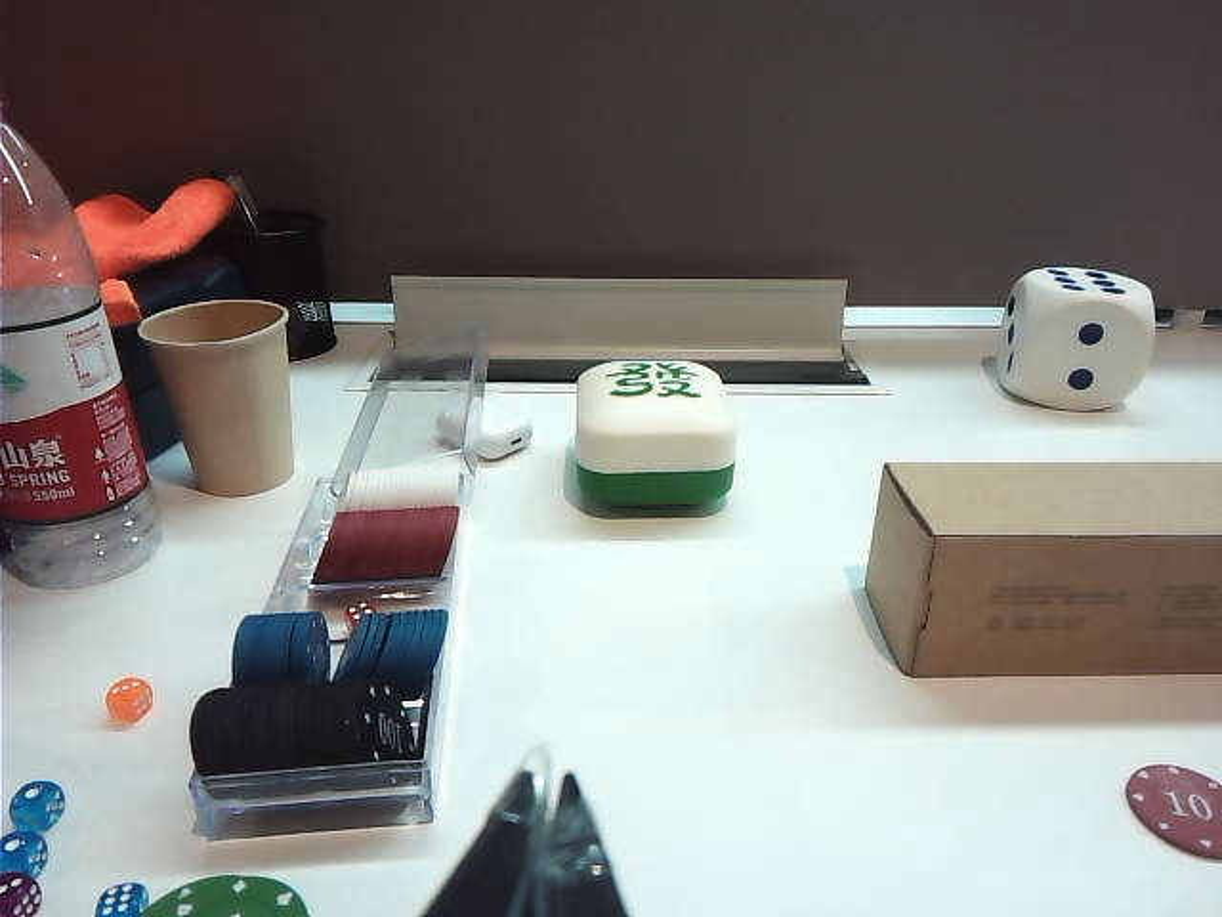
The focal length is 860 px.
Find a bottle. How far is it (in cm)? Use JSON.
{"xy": [79, 511], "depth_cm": 39.2}
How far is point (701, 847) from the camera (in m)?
0.285
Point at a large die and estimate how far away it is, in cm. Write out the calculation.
Position in the image: (1075, 348)
Edge pixels: (1066, 407), (1087, 267)
Span in the image = sqrt((1087 - 1066)^2 + (407 - 267)^2) = 142 px
Physical span ≈ 10.3 cm
Depth = focal length * physical span / span in the image = 860 * 10.3 / 142 = 62.4 cm
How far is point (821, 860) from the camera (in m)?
0.281
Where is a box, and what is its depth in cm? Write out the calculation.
Position in the image: (1079, 568)
Edge pixels: (1042, 465), (1044, 673)
Span in the image = sqrt((1044 - 1042)^2 + (673 - 465)^2) = 208 px
Physical span ≈ 8.9 cm
Depth = focal length * physical span / span in the image = 860 * 8.9 / 208 = 36.8 cm
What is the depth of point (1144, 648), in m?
0.355
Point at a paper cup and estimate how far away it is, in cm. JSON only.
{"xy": [218, 352], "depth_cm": 44.0}
